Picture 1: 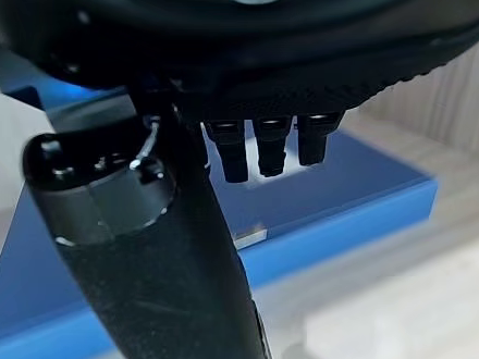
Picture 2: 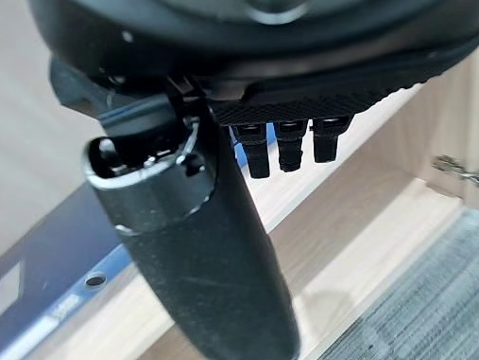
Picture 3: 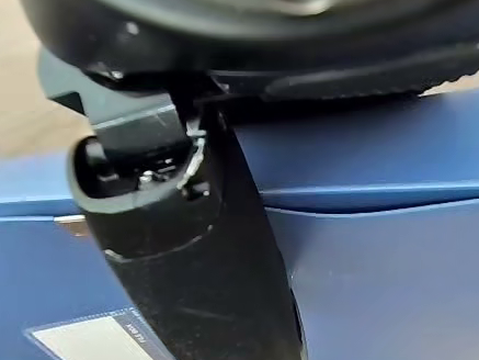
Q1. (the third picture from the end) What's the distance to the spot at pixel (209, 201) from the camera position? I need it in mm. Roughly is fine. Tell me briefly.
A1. Roughly 65 millimeters.

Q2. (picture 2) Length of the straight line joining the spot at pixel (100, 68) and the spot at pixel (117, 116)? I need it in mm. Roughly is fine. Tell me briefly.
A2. 9 millimeters or so.

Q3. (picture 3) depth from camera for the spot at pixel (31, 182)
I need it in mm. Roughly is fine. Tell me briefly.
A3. Estimated at 95 millimeters.

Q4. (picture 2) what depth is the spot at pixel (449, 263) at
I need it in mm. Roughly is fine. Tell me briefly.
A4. Approximately 506 millimeters.

